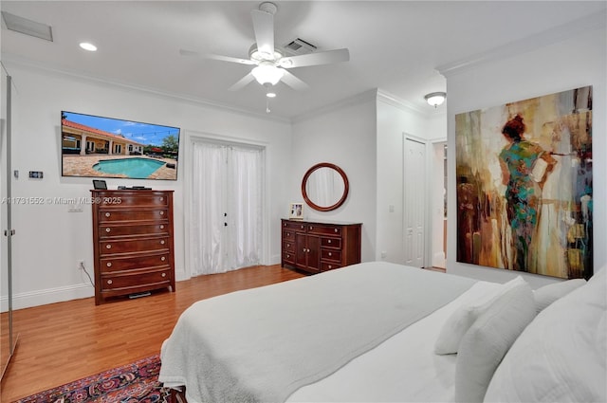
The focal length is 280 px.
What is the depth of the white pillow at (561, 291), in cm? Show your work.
Opposite edges: (537, 310), (585, 280)
Real size ≈ 25.3 cm
Size in pixels = √((585 - 537)² + (310 - 280)²) = 57 px
Depth = focal length · real size / size in pixels = 280 · 25.3 / 57 = 124.3 cm
